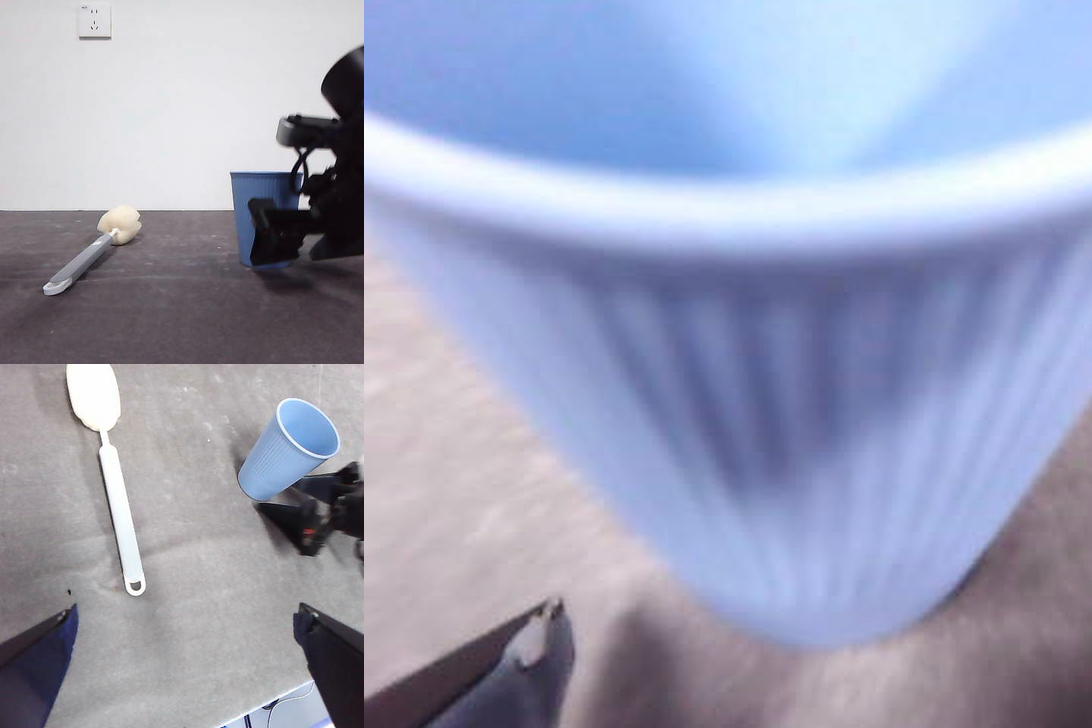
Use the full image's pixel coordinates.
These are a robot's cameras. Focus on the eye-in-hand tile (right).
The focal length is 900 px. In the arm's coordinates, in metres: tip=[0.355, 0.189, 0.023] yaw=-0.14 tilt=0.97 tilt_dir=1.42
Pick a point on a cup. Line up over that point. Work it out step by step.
Cup: at (790, 373)
Where the gripper would land: (843, 623)
Error right in the picture ≈ -0.005 m
Error up in the picture ≈ -0.020 m (measured in the arm's xy plane; from this camera angle, the point appears above the landing spot)
Picture right, in the arm's axes = (cos(yaw), sin(yaw)) = (cos(-0.14), sin(-0.14)) = (0.990, -0.140)
Picture up, in the arm's axes = (-sin(yaw), cos(yaw)) = (0.140, 0.990)
Move = error right × picture right + error up × picture up = -0.005 × (0.990, -0.140) + (-0.020) × (0.140, 0.990) = (-0.008, -0.019) m
New position = tip + move = (0.355, 0.189) + (-0.008, -0.019) = (0.347, 0.170) m
Length of the move = √((-0.008)² + (-0.019)²) = 0.021 m
Lined up before moving (within 0.02 m)? 0.021 ≥ 0.02, so no
